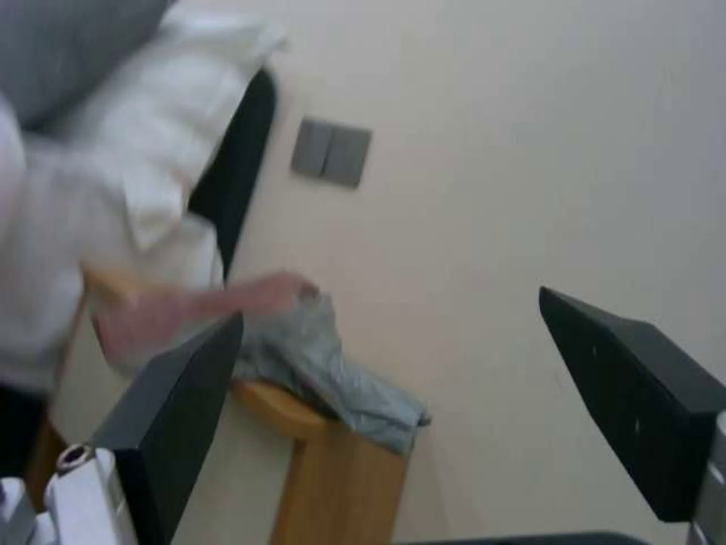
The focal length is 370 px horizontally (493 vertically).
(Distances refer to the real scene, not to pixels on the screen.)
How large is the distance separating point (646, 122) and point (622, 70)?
0.072 m

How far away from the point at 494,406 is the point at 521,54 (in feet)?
1.436

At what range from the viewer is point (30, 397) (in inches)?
20.41

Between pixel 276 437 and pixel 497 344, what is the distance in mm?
375

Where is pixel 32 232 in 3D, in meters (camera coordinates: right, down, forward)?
(-0.452, -0.045, 0.496)

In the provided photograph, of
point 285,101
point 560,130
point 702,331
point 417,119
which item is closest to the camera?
point 702,331

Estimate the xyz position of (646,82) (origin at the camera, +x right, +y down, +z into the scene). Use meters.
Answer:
(0.413, -0.212, 0.529)

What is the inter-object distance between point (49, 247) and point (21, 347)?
0.107m

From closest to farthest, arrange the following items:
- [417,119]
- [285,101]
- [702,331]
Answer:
[702,331], [417,119], [285,101]

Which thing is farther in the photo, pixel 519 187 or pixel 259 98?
pixel 259 98

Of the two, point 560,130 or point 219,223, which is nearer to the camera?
point 560,130

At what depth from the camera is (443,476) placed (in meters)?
0.566

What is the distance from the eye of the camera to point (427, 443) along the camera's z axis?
58.4 cm

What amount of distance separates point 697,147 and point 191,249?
830 mm

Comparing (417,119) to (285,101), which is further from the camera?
(285,101)

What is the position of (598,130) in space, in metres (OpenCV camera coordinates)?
(0.353, -0.163, 0.546)

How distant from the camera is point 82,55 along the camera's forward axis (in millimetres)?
607

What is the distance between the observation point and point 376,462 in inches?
18.40

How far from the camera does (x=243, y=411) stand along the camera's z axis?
33.0 cm

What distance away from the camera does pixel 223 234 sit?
808 mm

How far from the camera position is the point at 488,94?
0.629m

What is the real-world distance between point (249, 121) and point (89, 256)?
37.2 centimetres

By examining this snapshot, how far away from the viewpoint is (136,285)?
476 millimetres
